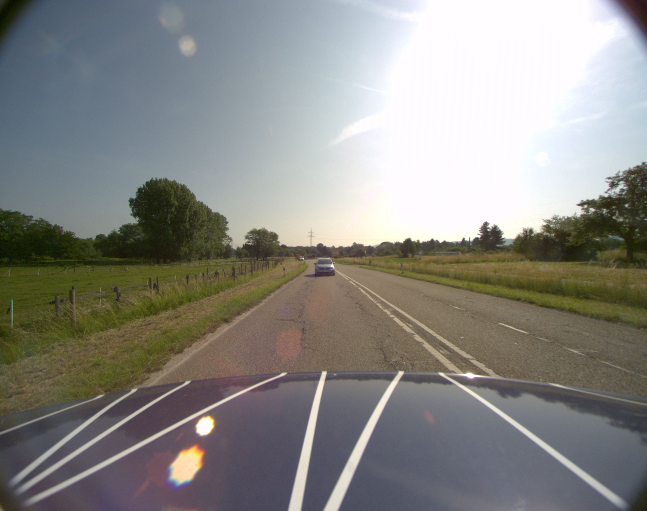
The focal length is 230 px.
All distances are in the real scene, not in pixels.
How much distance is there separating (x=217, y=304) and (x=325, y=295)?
171 inches

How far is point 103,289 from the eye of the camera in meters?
22.8

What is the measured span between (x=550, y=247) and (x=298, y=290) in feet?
112

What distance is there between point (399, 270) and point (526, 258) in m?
18.5

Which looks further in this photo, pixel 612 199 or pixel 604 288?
pixel 612 199

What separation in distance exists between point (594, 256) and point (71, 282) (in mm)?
66017

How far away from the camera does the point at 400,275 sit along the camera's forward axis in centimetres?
1774

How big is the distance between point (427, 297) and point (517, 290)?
402cm

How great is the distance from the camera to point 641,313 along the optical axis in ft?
19.1

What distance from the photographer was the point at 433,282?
12.9 m

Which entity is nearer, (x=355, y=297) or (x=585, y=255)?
(x=355, y=297)

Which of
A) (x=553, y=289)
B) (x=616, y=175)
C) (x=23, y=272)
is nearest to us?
(x=553, y=289)

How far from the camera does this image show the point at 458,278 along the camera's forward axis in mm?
13551

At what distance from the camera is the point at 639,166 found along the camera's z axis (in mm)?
17847

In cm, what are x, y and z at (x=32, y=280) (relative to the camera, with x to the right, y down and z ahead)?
(-4199, 316, 3259)

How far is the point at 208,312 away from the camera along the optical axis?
7.28 meters

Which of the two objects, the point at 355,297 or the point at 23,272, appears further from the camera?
the point at 23,272

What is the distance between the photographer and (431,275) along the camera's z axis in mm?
16950

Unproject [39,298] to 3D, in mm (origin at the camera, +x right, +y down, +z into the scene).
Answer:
(-22643, 3212, 18060)

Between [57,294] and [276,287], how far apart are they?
21317mm

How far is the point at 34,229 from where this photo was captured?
6690 centimetres

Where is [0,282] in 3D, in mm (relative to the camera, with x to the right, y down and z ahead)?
(-42380, 3130, 29658)

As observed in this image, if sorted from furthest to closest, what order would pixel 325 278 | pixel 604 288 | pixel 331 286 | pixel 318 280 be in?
pixel 325 278
pixel 318 280
pixel 331 286
pixel 604 288
